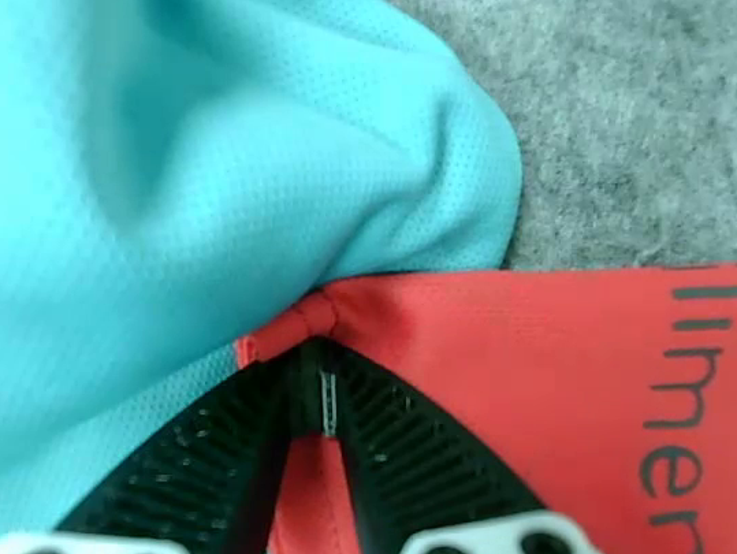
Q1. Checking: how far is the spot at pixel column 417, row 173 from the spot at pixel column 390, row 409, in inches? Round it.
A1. 2

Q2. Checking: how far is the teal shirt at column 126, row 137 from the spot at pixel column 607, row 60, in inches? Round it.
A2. 4

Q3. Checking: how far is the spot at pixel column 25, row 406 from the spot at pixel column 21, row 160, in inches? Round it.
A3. 2

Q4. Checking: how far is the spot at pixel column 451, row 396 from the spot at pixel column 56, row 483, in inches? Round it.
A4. 3

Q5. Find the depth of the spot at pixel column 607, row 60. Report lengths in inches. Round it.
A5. 5

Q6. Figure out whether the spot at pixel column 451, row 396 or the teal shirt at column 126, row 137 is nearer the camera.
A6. teal shirt at column 126, row 137

